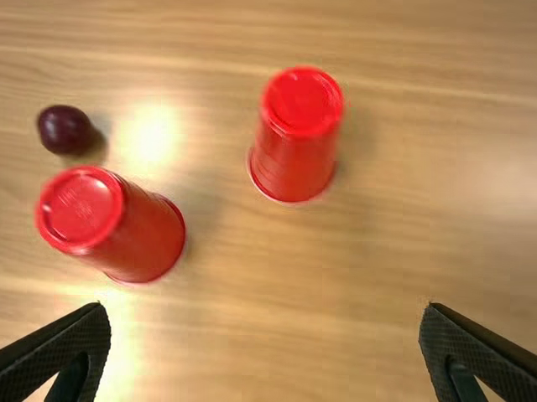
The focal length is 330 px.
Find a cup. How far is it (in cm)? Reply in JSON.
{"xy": [96, 217], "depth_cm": 22.3}
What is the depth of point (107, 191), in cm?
22.7
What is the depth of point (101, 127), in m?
0.370
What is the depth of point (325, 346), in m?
0.302
